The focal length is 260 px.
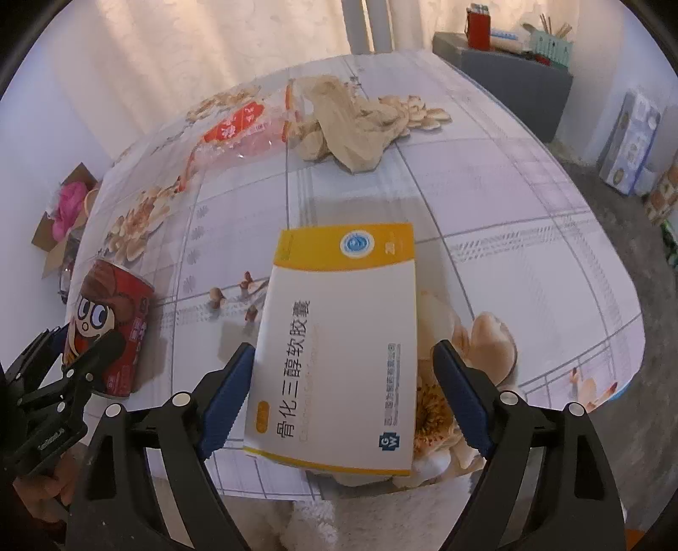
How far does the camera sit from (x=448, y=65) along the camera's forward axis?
0.283 meters

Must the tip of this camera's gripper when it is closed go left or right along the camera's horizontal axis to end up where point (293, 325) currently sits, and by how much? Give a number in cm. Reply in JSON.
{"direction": "left", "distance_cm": 2.4}

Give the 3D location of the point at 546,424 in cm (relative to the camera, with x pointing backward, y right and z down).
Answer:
(-5.6, 6.5, 4.7)

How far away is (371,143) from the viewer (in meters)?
0.170

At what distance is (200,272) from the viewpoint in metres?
0.177

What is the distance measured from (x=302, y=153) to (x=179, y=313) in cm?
16.7

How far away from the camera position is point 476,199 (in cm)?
16.6

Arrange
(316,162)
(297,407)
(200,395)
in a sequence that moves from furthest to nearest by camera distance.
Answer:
(316,162) > (297,407) > (200,395)

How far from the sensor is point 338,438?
3.33 inches

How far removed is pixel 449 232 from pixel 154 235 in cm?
26.5

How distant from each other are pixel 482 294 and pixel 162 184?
35.1cm

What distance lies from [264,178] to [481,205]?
0.177 m

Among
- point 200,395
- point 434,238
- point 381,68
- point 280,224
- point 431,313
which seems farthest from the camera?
point 381,68

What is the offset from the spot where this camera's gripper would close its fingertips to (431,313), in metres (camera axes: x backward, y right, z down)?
(-0.005, 0.044, -0.018)

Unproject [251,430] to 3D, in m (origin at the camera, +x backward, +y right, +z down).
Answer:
(-0.089, -0.039, 0.062)

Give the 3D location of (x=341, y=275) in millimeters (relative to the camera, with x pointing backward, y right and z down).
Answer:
(-119, -2, -2)

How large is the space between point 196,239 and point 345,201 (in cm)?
12.8

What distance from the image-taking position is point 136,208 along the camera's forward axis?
24.6 centimetres

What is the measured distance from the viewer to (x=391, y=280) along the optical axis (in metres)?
0.114

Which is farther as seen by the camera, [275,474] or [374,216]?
[374,216]

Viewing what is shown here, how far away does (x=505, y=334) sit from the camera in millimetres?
121

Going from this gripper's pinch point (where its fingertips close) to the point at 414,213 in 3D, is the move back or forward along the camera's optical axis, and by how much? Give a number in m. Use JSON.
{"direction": "forward", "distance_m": 0.038}

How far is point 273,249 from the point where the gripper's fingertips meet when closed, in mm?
88

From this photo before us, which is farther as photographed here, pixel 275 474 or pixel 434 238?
pixel 434 238

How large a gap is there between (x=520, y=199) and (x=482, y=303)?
0.318ft

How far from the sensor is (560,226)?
0.145 m

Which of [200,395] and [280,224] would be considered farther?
[280,224]
